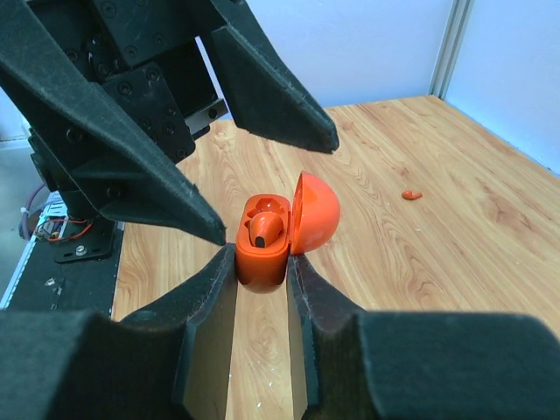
Camera-to-surface at (552, 161) range? Answer in a sentence.
The distance from the camera to the surface at (552, 161) comes out to 602 mm.
Which is further off, the surface at (434, 227) or the surface at (235, 27)? Answer in a sentence.
Seen from the camera, of the surface at (434, 227) and the surface at (235, 27) the further one is the surface at (434, 227).
Which is the far one, the surface at (253, 330) or the surface at (459, 52)? Answer in a sentence.
Comparing the surface at (253, 330) with the surface at (459, 52), the object at greater depth is the surface at (459, 52).
Depth of the surface at (125, 270) from the viewer? Answer in a sentence.
Looking through the camera, the surface at (125, 270) is about 432 mm away.
Distance from the surface at (552, 161) to the surface at (235, 27)? Answer in a sentence.
The segment joining the surface at (235, 27) and the surface at (552, 161) has a length of 686 mm.
Give me the range from the camera to the surface at (409, 237). Answer in a sentence.
In camera coordinates, the surface at (409, 237) has a depth of 469 mm.
Give me the direct distance from the surface at (125, 270) to the surface at (459, 52). Answer in a sentence.
The Euclidean distance from the surface at (125, 270) to the surface at (459, 52) measures 833 mm.
